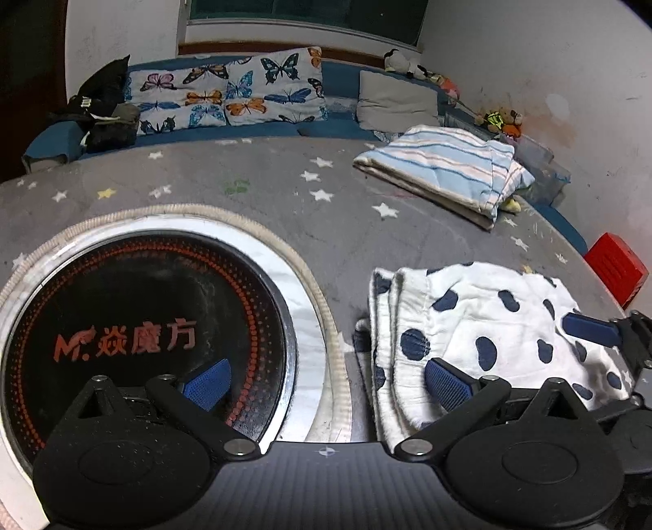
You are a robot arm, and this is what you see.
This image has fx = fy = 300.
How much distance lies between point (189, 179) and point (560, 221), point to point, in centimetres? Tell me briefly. Going straight from point (189, 179) to point (560, 221) covers 172.9 cm.
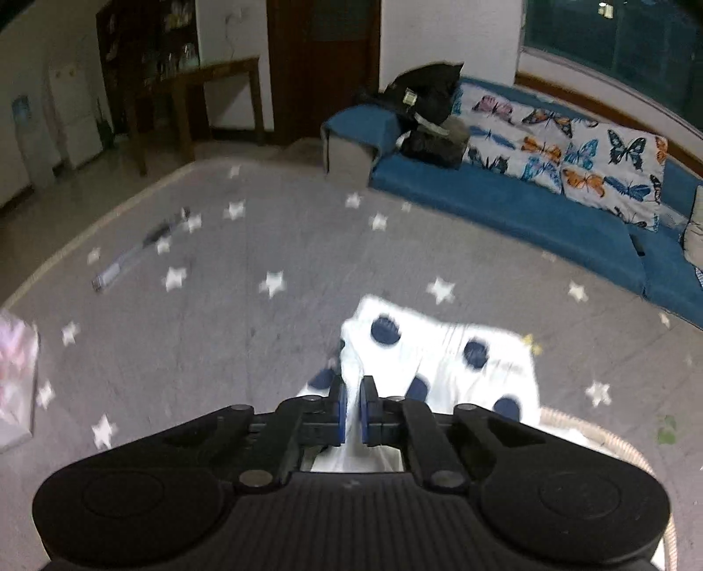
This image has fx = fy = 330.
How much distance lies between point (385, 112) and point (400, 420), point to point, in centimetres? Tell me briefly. Going straight from point (385, 112) to point (400, 420) covers 130.1 cm.
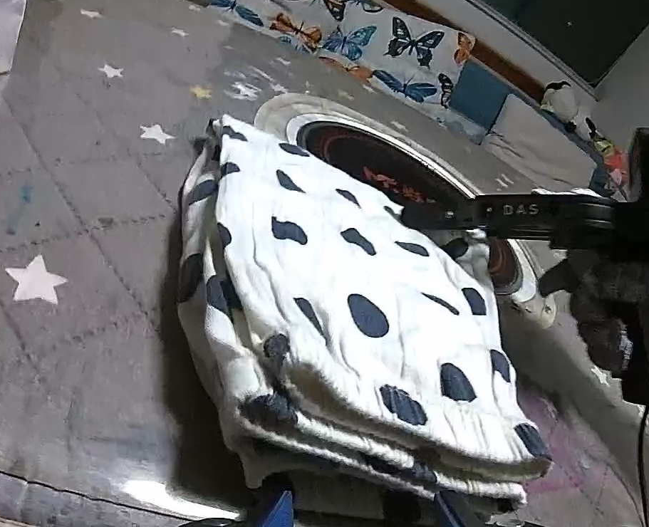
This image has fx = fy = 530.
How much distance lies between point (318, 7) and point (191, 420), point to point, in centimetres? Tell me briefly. Going straight from point (318, 7) to point (191, 420) covers 198.9 cm.
